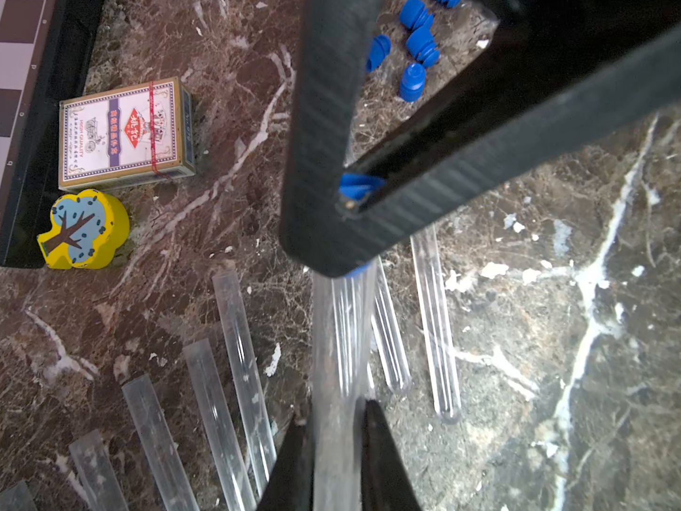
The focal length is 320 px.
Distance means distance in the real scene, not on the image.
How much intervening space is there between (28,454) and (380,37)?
345 millimetres

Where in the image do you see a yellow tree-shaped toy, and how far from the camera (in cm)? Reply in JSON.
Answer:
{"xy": [84, 229], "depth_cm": 20.3}

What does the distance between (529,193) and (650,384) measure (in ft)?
0.375

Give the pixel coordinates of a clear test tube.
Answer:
(335, 354)

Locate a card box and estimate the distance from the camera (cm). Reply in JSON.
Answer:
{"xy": [126, 132], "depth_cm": 20.2}

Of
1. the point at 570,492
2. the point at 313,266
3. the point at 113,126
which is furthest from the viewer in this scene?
the point at 113,126

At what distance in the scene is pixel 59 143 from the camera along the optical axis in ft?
0.678

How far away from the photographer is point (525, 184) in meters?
0.195

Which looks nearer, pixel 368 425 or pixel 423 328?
pixel 368 425

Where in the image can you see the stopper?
[358,187]

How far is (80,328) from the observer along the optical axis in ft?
0.700

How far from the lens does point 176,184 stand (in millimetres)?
216

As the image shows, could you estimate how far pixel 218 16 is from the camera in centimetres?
22.4

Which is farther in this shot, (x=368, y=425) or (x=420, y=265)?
(x=420, y=265)

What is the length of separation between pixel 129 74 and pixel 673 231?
369 mm

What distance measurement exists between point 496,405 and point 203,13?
0.316 m

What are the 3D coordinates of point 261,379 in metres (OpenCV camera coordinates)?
(-0.050, 0.071, 0.200)

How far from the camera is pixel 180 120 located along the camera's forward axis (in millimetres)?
199

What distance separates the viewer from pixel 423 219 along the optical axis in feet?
0.184

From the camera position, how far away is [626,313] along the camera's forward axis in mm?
185

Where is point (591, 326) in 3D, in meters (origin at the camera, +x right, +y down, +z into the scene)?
(0.141, 0.037, 0.186)
